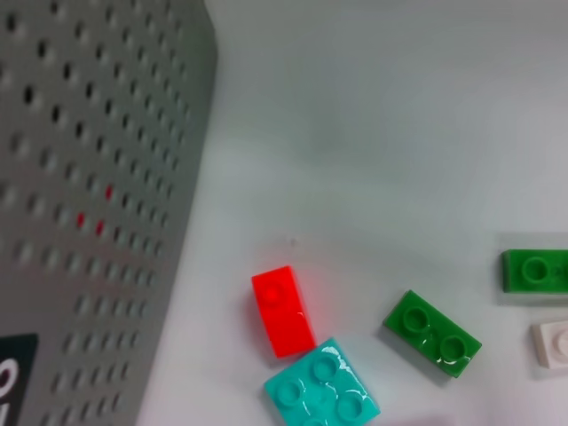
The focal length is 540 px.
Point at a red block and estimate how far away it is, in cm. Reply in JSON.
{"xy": [277, 292], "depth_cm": 19.7}
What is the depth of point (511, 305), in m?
0.201
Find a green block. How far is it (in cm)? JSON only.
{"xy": [414, 319], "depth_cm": 19.6}
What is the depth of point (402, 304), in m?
0.198
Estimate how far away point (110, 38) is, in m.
0.136
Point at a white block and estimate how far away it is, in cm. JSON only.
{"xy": [551, 336], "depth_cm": 19.0}
